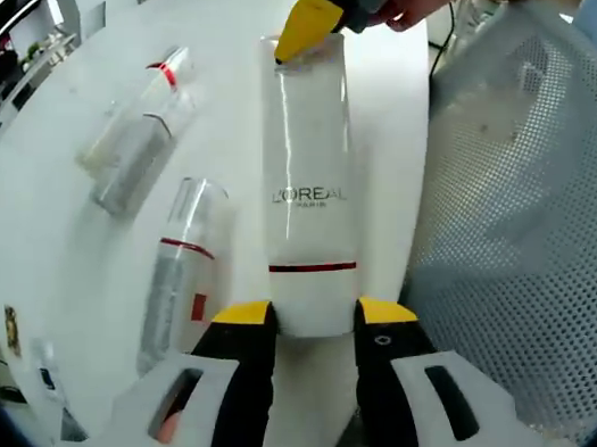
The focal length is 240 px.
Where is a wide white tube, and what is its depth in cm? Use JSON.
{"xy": [307, 151], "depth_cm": 11.9}
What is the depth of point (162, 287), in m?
0.096
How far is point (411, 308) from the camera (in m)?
0.122
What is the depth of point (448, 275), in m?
0.128
